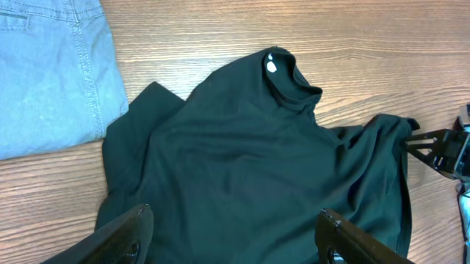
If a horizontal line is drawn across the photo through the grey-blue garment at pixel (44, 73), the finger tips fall below it.
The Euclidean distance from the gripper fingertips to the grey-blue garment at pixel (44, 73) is 29.1 cm.
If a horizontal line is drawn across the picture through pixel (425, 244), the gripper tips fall above it.
